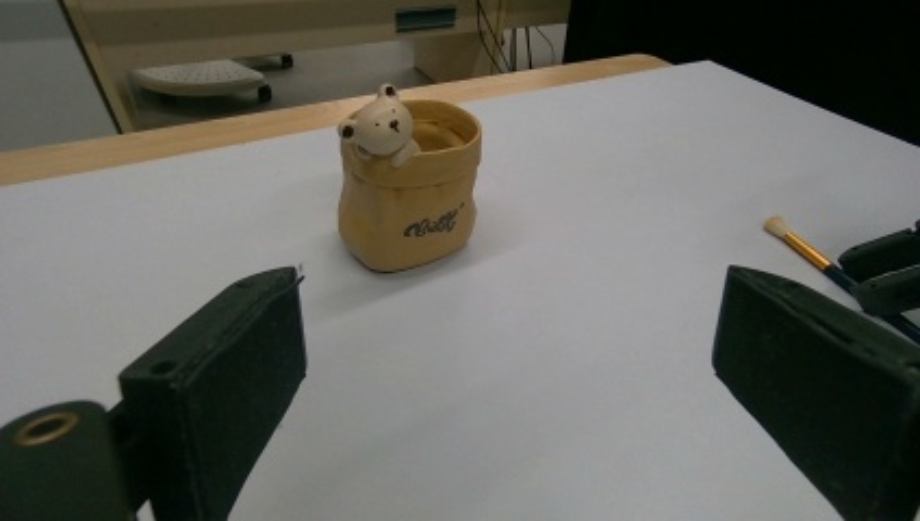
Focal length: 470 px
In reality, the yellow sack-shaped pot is 7.3 centimeters wide.
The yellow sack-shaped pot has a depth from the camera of 24.5 centimeters.
